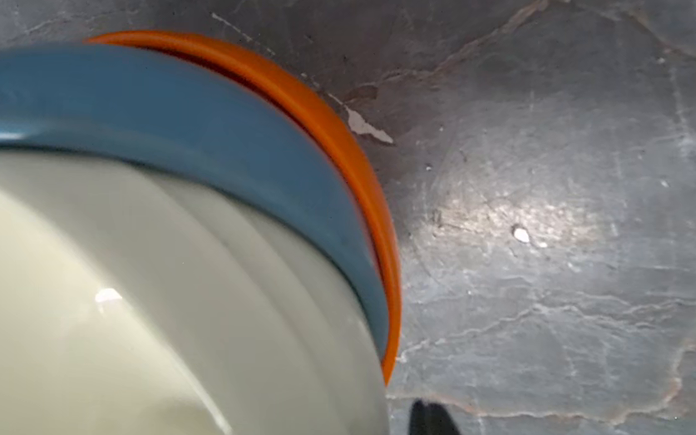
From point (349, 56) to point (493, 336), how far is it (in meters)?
0.094

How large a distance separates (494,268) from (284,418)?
0.379ft

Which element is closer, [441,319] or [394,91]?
[394,91]

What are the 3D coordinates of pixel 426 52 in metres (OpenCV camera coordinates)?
(0.022, -0.044, 0.154)

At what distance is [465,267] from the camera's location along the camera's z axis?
0.179 metres

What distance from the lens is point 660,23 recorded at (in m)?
0.135

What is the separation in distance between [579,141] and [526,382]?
0.253ft

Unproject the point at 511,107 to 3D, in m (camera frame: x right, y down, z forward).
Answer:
(0.046, -0.029, 0.154)

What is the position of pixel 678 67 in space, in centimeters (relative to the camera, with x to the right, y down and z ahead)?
(8.4, -3.6, 13.8)

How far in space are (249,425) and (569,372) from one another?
14.1 centimetres

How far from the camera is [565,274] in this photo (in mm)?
170

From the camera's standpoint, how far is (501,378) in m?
0.192

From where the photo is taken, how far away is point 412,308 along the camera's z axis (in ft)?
0.623

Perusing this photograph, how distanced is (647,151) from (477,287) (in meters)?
0.062

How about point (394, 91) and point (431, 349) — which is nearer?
point (394, 91)

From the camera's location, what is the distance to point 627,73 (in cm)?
14.2

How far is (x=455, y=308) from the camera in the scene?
186 millimetres

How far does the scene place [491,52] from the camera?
149mm

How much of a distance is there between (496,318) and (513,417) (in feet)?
0.115

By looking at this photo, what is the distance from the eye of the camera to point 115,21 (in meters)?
0.178
